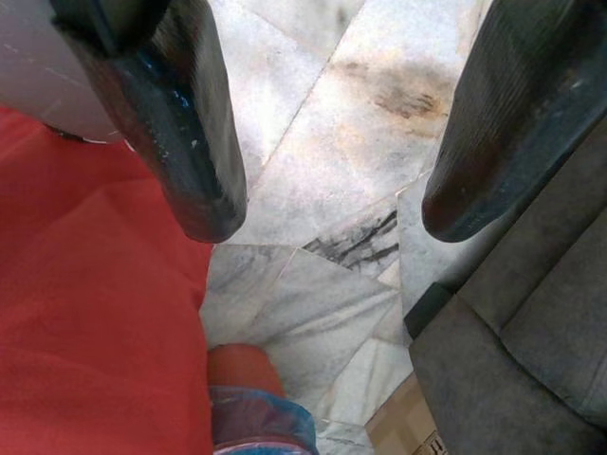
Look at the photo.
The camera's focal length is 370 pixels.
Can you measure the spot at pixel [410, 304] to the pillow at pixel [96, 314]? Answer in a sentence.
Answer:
The segment joining the spot at pixel [410, 304] and the pillow at pixel [96, 314] has a length of 29.0 in.
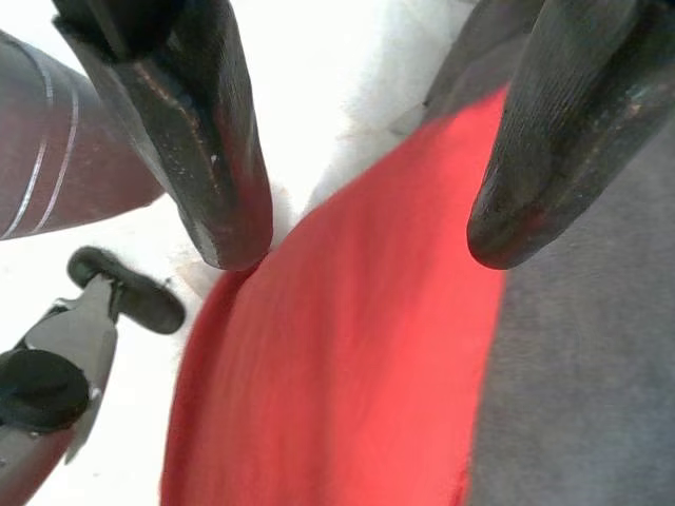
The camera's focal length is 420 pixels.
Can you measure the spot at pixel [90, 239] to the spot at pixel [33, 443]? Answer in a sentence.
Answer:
The segment joining the spot at pixel [90, 239] and the spot at pixel [33, 443] has a length of 15.0 in.
